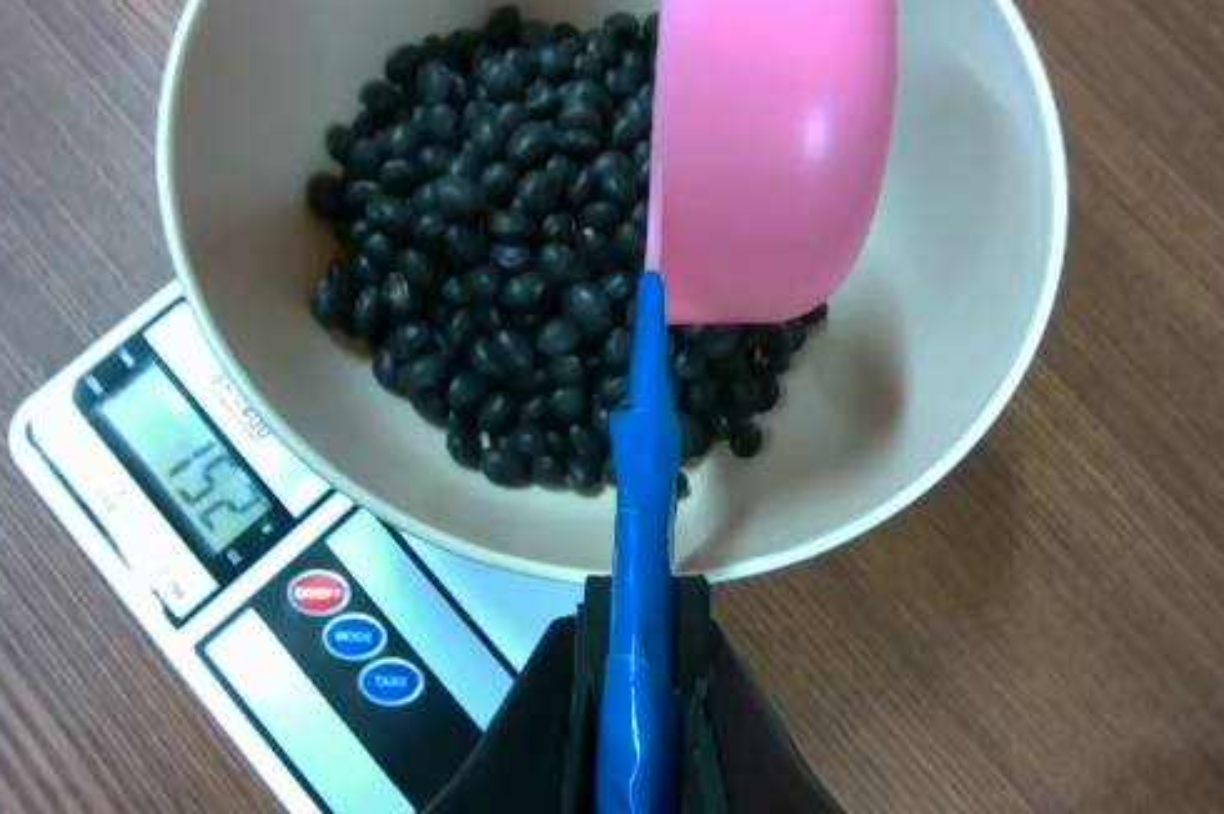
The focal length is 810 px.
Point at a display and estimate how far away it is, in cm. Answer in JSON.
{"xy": [203, 478], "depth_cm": 20.5}
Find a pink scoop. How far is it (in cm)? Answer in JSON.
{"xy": [780, 23], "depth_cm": 10.7}
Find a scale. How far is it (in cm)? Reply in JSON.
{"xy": [345, 640], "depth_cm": 19.9}
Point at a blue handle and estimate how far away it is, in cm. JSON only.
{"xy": [640, 565], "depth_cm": 7.9}
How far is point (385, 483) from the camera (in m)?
0.140
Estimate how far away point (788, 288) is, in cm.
12.2
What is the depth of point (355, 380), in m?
0.177
